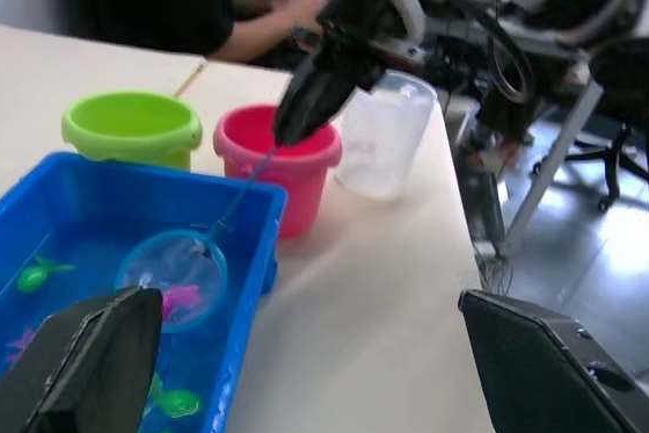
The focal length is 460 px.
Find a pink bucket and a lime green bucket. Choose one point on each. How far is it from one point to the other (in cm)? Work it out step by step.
Pink bucket: at (243, 135), depth: about 41.9 cm
Lime green bucket: at (94, 131), depth: about 37.7 cm
Offset across the image: about 12.0 cm
Depth offset = 41.9 - 37.7 = 4.2 cm
Distance = sqrt(offset across the image^2 + depth offset^2) = sqrt(12.0^2 + 4.2^2) = 12.7 cm
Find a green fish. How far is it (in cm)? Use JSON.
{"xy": [31, 278], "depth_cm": 31.7}
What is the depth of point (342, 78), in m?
0.299
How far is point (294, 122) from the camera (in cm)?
30.8
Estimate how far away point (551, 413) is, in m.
0.070
